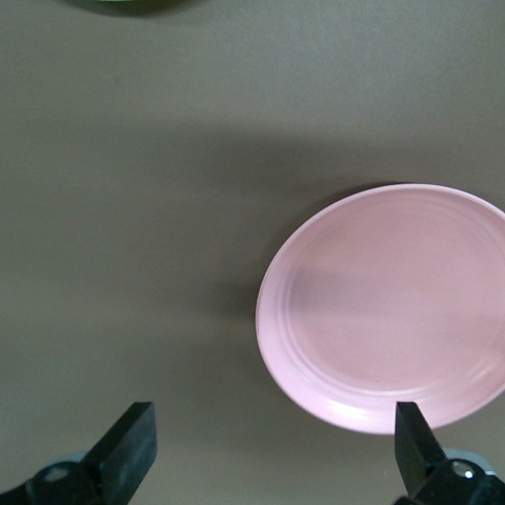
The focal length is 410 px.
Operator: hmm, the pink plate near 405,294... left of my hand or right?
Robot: right
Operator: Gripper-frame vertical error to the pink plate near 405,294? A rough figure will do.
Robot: up: 24 mm
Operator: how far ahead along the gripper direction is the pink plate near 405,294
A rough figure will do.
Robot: 133 mm
